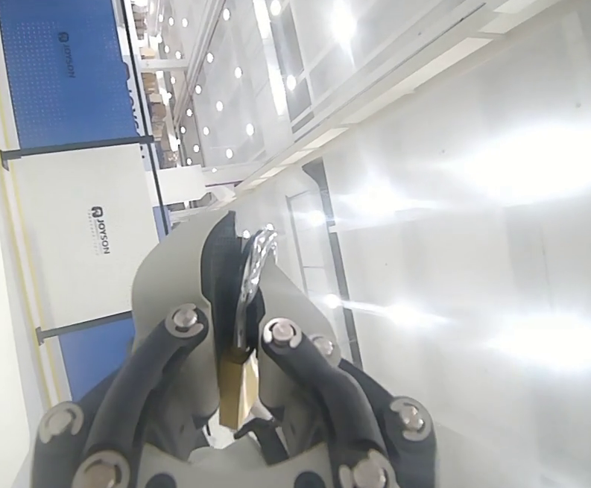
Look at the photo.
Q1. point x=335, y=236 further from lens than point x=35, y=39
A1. yes

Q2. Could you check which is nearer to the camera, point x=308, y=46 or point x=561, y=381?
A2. point x=561, y=381

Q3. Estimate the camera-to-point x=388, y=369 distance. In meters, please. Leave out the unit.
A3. 5.02

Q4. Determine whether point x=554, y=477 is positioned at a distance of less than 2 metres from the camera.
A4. no

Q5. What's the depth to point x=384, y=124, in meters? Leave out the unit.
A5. 4.42

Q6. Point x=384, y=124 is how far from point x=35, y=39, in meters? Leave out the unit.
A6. 3.67

